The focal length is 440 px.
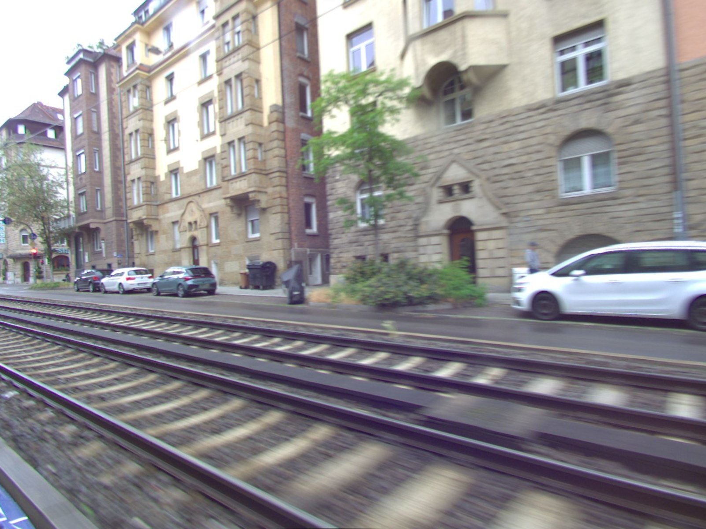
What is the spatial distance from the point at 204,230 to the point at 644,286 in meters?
23.3

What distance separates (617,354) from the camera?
30.4 ft

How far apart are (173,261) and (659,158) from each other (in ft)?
87.3

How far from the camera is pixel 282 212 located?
2263cm

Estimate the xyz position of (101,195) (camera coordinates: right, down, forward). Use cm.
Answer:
(-2123, -572, 3619)

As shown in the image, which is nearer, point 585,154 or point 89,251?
point 585,154

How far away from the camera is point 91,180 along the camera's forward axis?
117 ft

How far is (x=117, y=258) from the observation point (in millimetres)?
34865

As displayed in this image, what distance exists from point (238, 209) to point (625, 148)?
18.2 m

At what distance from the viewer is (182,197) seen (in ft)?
92.8

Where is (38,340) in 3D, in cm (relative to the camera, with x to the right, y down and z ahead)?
(-697, 163, 941)

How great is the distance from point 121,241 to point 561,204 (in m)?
33.0

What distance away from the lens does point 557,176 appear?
1457cm

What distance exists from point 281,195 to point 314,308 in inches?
388

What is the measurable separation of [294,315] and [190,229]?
60.4 ft

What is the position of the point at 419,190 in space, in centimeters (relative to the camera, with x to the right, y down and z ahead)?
(260, -285, 1752)

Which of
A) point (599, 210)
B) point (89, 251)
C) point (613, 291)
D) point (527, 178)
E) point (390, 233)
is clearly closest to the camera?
point (613, 291)

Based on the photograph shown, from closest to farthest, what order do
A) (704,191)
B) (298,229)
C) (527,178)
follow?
(704,191)
(527,178)
(298,229)

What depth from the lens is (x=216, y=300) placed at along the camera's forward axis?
1844cm

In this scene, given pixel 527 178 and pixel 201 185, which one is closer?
pixel 527 178

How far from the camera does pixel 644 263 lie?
9.08 metres

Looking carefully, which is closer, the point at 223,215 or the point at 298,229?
the point at 298,229

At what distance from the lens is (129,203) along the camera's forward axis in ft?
103
